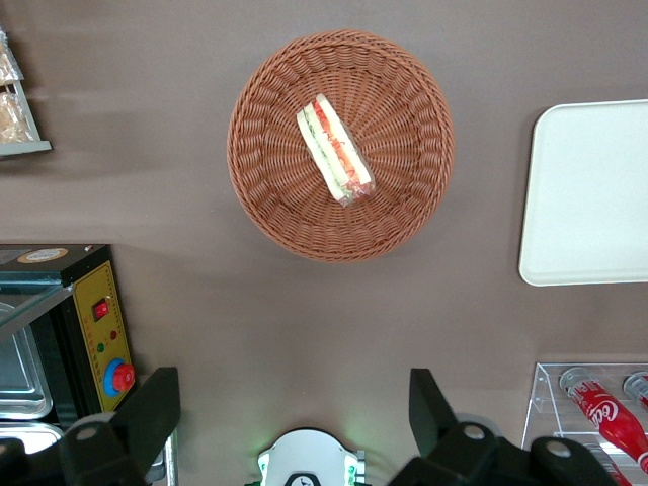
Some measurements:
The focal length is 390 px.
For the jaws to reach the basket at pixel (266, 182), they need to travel 7.1 centimetres to the left, 7.8 centimetres up and 41.8 centimetres forward.
